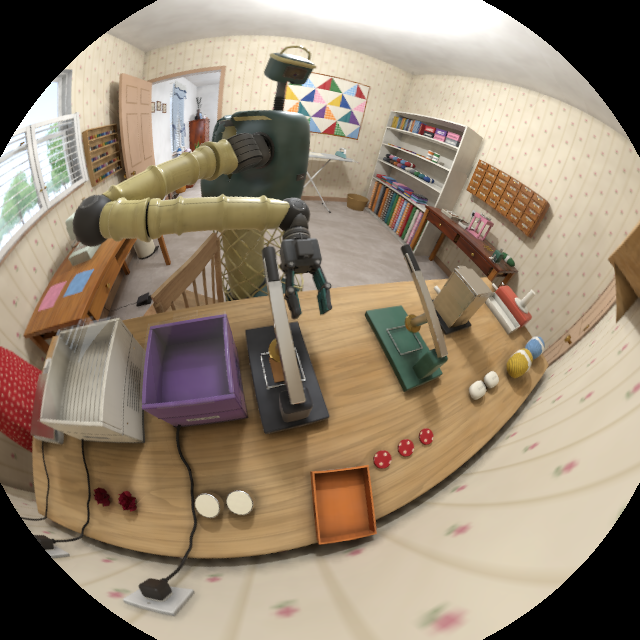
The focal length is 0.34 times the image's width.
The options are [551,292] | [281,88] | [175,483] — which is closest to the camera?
[175,483]

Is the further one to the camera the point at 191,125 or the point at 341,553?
the point at 191,125

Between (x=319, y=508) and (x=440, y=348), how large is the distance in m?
0.40

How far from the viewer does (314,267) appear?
0.45 meters

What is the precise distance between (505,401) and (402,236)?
9.138 feet

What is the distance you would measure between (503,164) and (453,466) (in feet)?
8.93

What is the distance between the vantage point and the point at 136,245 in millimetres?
1669

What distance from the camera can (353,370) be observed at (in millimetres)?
483

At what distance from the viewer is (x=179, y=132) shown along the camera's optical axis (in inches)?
107.96

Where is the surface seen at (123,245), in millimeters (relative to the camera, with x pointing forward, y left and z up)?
(1025, 1404, 532)

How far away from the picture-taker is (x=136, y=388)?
0.32 m

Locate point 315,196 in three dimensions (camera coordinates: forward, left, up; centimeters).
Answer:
(323.6, 7.6, 208.0)

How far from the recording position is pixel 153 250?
188.7 cm

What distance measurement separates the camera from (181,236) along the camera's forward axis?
216.7cm

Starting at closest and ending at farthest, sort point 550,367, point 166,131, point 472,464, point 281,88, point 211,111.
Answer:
point 472,464 → point 281,88 → point 550,367 → point 166,131 → point 211,111

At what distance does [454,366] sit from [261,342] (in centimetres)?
52.9

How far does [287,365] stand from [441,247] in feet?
9.65

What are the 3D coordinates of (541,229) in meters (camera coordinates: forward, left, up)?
(1.137, -2.104, 0.859)

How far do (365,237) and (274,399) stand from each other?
2694mm

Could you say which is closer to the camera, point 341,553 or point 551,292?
point 341,553

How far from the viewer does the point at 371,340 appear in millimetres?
545

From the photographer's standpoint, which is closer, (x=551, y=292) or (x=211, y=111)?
(x=551, y=292)

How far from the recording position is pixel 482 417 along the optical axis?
1.426 feet
